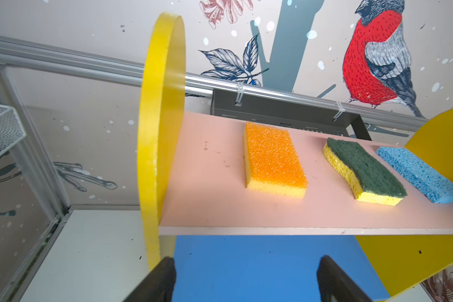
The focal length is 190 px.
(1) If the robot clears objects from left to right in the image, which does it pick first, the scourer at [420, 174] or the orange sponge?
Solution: The orange sponge.
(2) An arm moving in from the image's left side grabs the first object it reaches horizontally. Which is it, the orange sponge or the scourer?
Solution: The orange sponge.
